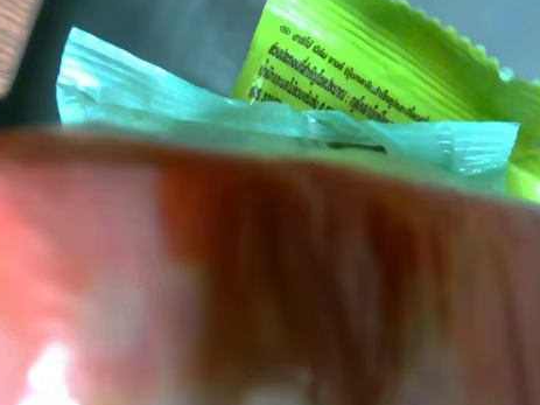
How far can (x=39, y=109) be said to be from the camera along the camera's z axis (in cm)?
9.7

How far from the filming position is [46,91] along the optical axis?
0.315ft

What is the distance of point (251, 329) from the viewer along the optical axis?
0.278 ft

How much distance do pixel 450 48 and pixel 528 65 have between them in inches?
0.92

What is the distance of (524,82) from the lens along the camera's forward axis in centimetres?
10.2

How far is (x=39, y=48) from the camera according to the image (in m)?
0.091

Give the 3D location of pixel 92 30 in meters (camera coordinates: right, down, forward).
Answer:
(-0.042, -0.041, 0.094)

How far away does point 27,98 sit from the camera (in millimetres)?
93

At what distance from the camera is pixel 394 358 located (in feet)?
0.296

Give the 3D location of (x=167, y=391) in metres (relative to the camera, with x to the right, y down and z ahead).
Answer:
(-0.021, 0.038, 0.078)

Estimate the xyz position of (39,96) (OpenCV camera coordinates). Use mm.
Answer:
(-55, -26, 95)

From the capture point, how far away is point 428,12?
99 millimetres

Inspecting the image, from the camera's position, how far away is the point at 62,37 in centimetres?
9.3
